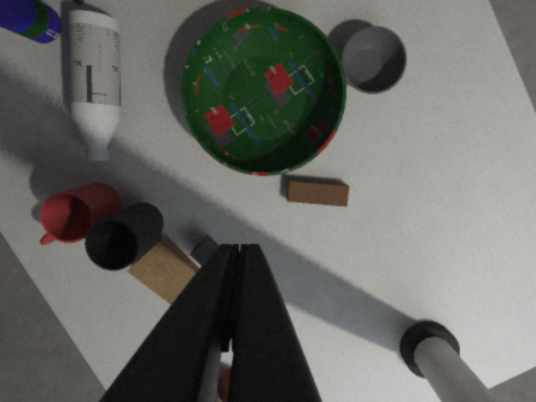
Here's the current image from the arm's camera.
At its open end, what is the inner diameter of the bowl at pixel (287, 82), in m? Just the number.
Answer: 0.206
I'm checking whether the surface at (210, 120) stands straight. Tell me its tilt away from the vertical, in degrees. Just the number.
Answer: 52
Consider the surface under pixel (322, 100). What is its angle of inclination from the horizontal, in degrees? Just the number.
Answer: 39
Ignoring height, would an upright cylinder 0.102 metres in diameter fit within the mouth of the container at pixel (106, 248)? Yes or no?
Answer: No.
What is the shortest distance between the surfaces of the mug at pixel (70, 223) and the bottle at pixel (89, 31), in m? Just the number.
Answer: 0.038
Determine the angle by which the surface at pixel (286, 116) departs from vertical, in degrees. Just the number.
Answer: 90
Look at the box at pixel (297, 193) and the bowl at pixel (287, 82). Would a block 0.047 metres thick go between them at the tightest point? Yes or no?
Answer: No.
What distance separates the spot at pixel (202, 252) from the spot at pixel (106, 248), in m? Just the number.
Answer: 0.128
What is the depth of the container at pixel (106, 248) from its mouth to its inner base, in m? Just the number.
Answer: 0.099
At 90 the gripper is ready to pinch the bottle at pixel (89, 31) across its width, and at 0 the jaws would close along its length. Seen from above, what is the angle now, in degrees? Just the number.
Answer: 87
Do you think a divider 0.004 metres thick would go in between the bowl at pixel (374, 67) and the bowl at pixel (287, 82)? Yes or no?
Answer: Yes.
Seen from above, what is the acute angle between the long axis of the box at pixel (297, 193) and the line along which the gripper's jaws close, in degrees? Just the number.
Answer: 5
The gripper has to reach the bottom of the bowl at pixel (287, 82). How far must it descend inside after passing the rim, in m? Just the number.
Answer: 0.053
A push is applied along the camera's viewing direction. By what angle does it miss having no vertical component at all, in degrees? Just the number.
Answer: 78
